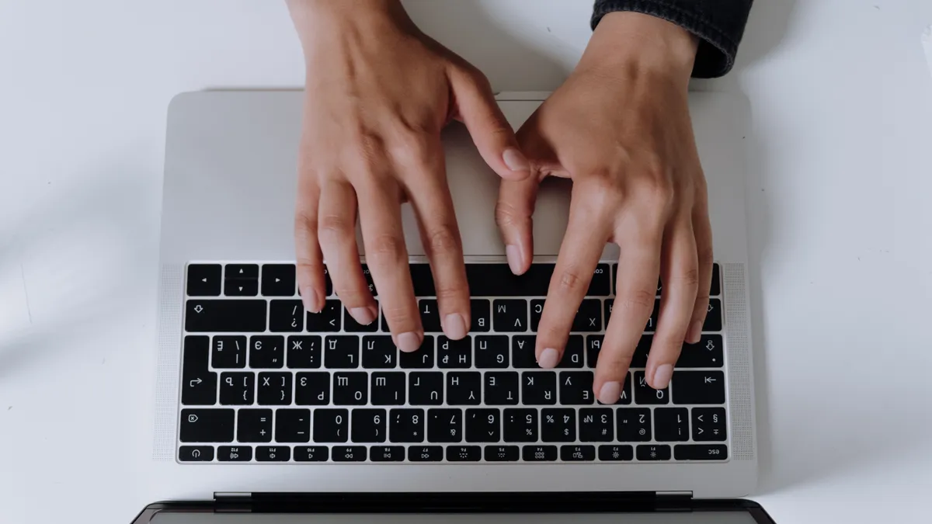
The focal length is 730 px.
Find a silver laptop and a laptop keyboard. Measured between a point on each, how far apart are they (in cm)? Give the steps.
Silver laptop: at (443, 394), depth ~ 37.0 cm
Laptop keyboard: at (432, 386), depth ~ 37.1 cm
Offset in the image plane ~ 0.7 cm
Depth offset = 37.1 - 37.0 = 0.1 cm
Straight-line distance = sqrt(offset in the image plane**2 + depth offset**2) = sqrt(0.7**2 + 0.1**2) = 0.7 cm
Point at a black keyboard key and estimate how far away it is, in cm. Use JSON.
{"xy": [224, 316], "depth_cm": 37.6}
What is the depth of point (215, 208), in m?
0.384
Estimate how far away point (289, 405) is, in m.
0.370
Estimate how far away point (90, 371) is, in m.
0.390
